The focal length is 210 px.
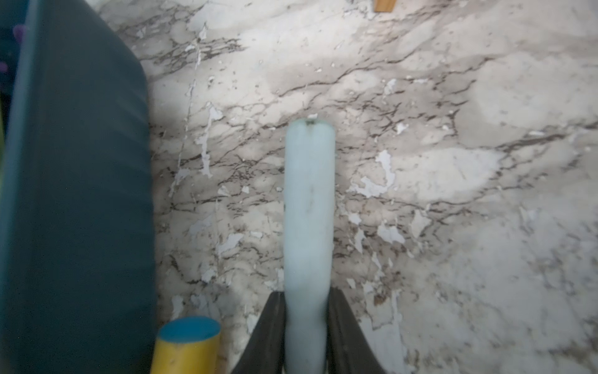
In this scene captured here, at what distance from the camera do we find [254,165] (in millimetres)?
123

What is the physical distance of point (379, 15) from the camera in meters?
0.14

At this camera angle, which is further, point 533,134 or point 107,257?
point 533,134

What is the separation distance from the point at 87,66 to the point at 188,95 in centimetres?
5.2

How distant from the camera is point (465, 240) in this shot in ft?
0.32

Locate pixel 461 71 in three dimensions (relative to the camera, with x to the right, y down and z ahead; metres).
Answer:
(0.091, -0.060, 0.118)

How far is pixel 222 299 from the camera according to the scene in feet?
0.35

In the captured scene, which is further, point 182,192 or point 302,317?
point 182,192

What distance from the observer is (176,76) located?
0.484 ft

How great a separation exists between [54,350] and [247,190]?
0.08 metres

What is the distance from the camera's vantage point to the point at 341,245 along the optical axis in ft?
0.34

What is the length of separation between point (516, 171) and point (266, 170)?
126mm

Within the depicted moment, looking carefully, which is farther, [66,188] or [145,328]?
[145,328]

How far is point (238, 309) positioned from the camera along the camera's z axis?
105 millimetres

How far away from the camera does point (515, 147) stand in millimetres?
104

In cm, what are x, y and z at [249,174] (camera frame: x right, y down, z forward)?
(-3.0, -0.6, 12.2)

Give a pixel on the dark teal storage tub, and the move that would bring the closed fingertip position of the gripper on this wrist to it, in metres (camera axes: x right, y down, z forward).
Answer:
(74, 194), offset (-0.082, -0.048, -0.020)

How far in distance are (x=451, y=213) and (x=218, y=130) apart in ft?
0.45
